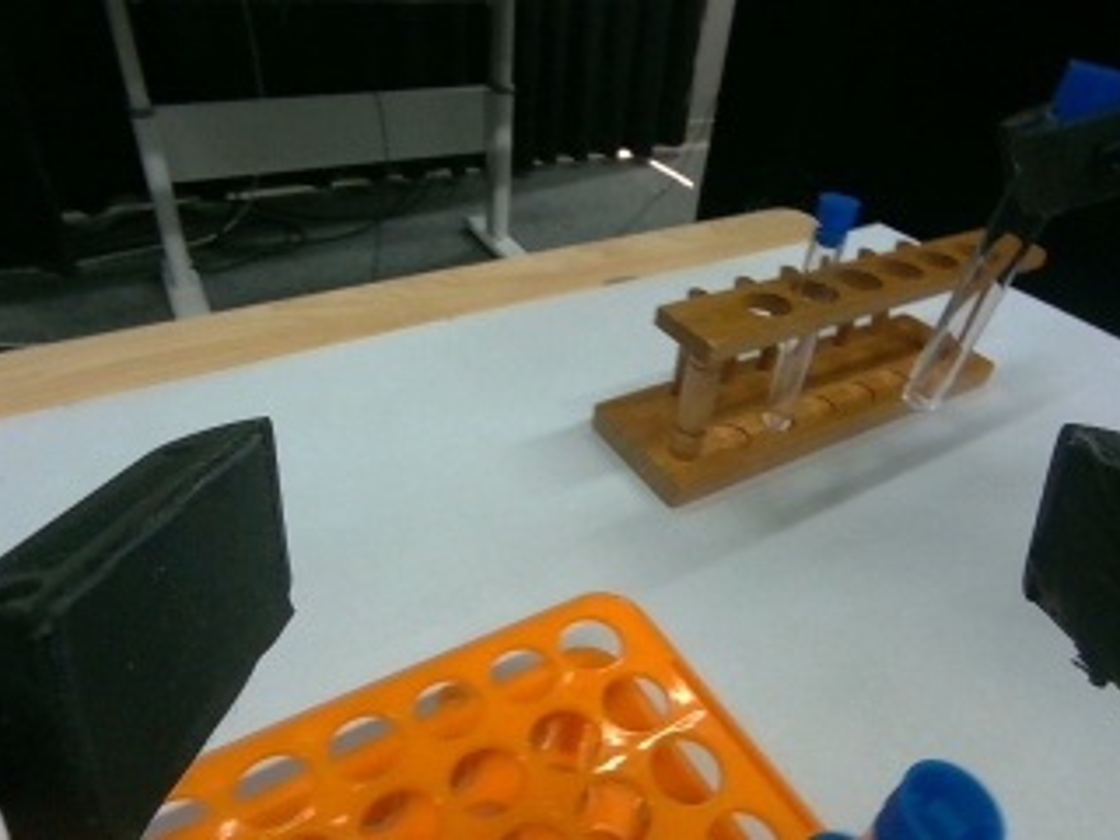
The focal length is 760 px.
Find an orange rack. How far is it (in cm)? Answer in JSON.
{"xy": [551, 736], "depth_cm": 20.1}
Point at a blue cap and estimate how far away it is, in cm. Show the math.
Pixel: (943, 806)
Endpoints: (887, 799), (992, 799)
Size in pixels = 992 - 887 = 105 px
Real size: about 1.7 cm
Depth = focal length * real size / size in pixels = 760 * 1.7 / 105 = 12.3 cm
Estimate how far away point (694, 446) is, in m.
0.343
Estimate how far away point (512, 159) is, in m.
2.414
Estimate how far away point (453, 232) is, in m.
2.039
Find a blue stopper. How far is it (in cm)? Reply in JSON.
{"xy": [1097, 85], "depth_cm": 20.5}
